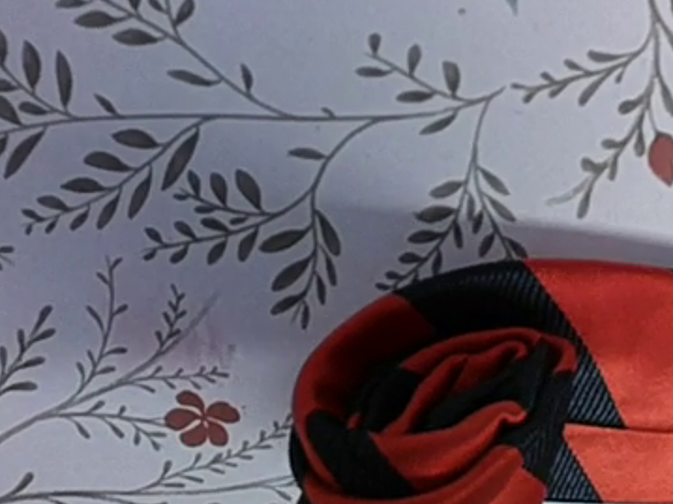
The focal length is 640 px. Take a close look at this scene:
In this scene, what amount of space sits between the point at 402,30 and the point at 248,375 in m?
0.072

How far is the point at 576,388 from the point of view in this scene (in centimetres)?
11.8

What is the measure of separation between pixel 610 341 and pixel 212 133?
85 millimetres

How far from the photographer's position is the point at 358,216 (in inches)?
4.59

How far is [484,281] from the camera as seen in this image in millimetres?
114

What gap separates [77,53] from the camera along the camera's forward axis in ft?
0.354

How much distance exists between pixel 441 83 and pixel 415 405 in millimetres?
56

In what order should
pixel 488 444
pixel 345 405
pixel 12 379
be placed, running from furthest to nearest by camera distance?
1. pixel 12 379
2. pixel 345 405
3. pixel 488 444

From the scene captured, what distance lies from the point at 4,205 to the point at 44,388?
1.57 inches

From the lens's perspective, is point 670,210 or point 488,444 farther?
point 670,210

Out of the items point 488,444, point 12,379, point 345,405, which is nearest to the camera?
point 488,444

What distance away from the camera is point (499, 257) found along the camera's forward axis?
119mm

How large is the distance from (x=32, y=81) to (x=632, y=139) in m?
0.116

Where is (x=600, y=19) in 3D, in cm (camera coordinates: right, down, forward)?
(4.9, -4.3, 10.6)

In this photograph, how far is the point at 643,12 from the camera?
10.6 cm

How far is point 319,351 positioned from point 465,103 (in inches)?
2.00

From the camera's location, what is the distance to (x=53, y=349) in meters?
0.124

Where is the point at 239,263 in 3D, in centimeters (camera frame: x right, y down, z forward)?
(-1.8, 0.2, 11.9)

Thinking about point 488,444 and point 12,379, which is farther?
point 12,379

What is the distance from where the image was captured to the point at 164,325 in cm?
12.2

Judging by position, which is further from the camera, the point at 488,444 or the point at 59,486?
the point at 59,486

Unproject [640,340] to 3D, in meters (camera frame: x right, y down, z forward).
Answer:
(0.059, 0.018, 0.116)

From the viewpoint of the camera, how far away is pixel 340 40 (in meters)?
0.108
